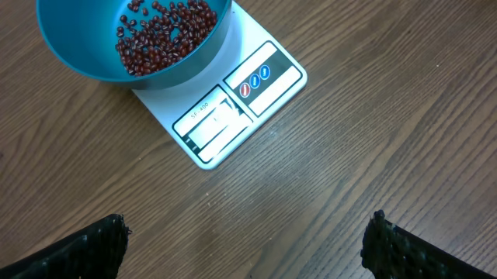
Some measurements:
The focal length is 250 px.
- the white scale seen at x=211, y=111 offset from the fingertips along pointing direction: 18 centimeters
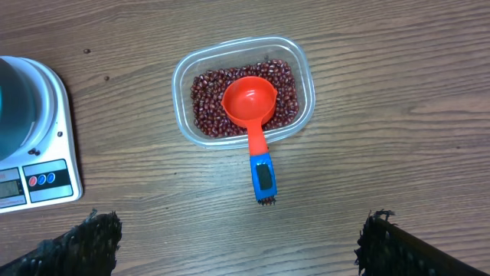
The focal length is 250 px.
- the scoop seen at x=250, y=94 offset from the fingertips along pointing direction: 24 centimeters
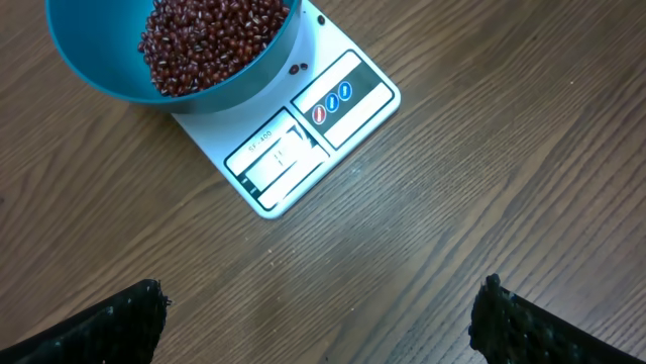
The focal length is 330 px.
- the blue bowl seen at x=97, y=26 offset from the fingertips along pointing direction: 19 centimeters
